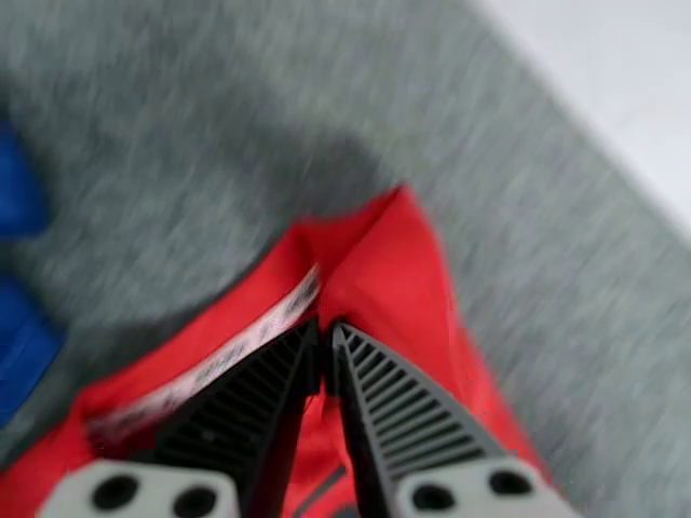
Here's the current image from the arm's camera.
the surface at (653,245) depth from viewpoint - 26.4 cm.
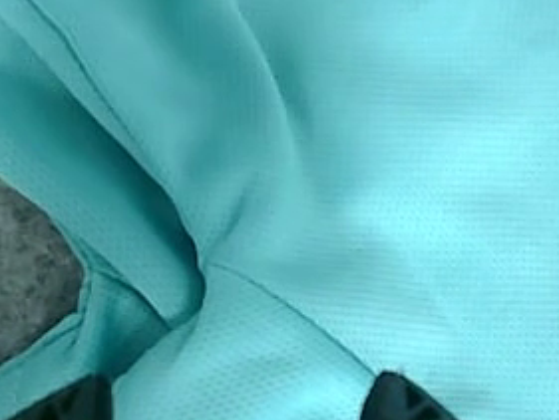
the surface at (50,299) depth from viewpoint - 17.2 cm.
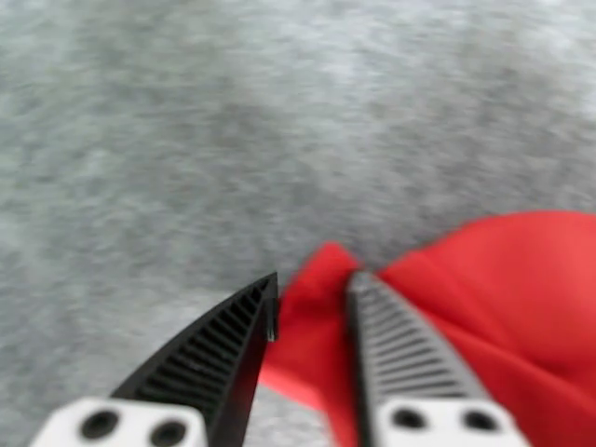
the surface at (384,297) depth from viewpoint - 11.2 cm.
